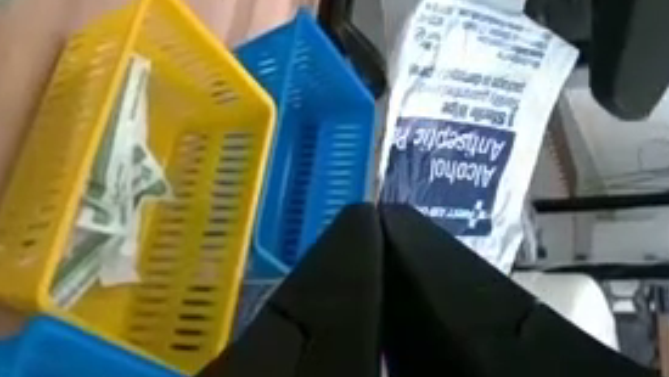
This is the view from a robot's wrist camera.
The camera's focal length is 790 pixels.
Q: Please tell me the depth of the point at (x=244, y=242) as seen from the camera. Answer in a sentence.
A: The depth of the point at (x=244, y=242) is 38.3 cm.
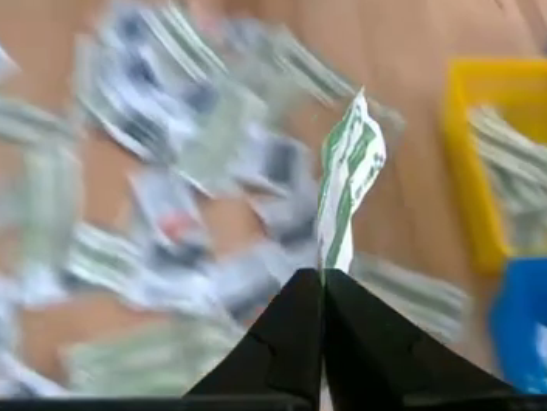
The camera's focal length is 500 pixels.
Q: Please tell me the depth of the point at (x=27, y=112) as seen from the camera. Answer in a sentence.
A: The depth of the point at (x=27, y=112) is 37.1 cm.
